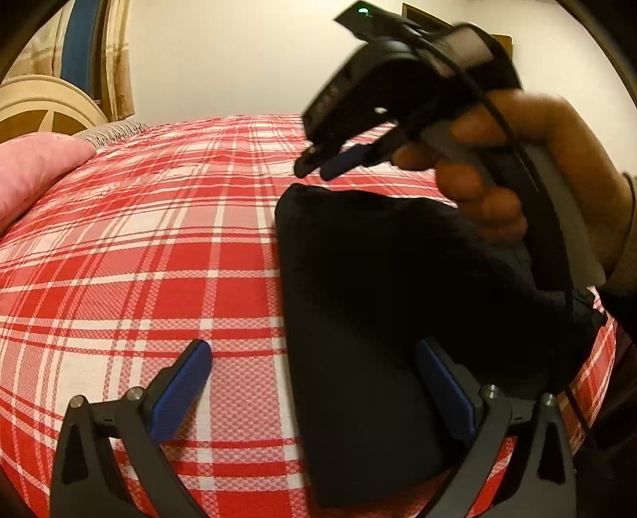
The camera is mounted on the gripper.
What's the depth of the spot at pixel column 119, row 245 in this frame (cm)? 16.6 centimeters or so.
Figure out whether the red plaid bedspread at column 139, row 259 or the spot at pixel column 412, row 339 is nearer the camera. It looks like the spot at pixel column 412, row 339 is nearer.
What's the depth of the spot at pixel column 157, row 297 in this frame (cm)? The depth is 13.1 centimeters.
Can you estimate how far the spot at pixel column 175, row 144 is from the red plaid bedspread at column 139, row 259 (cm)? They're about 51.3 centimeters apart.
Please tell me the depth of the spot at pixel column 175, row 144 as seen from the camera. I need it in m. Somewhere near 0.495 meters.
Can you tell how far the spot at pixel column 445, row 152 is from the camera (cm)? That's 9.9 centimeters.
